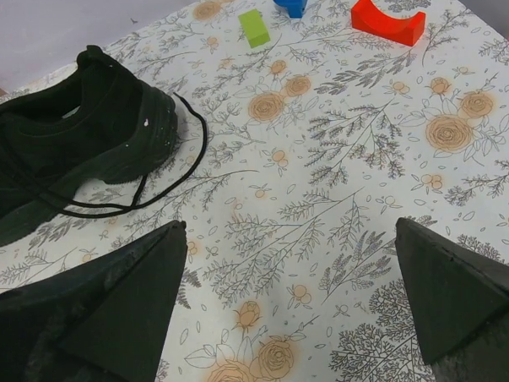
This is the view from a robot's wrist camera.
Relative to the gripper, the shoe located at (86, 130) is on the left.
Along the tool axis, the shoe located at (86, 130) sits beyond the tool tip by 15.3cm.
